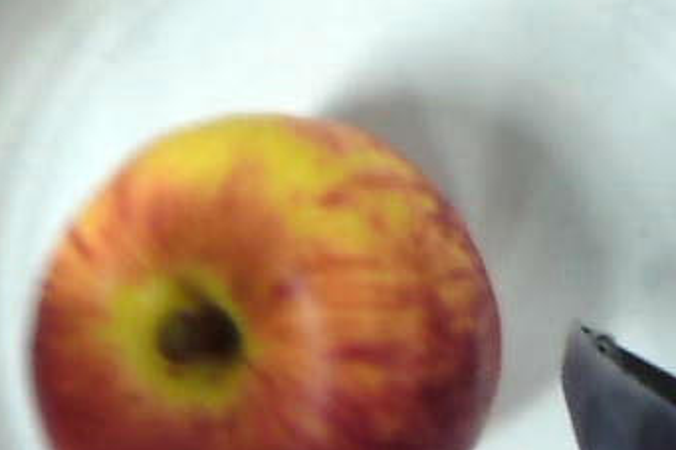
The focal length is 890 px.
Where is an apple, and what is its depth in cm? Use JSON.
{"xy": [266, 351], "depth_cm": 11.8}
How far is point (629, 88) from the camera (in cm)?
16.6
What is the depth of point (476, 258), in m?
0.14
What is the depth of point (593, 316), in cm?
16.7
